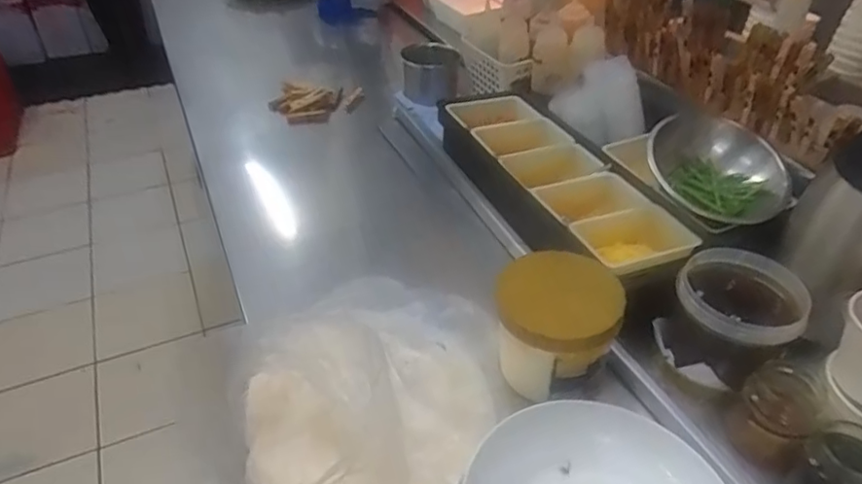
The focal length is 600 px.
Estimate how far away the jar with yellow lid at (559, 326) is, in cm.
59.5
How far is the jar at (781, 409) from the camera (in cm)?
57.7
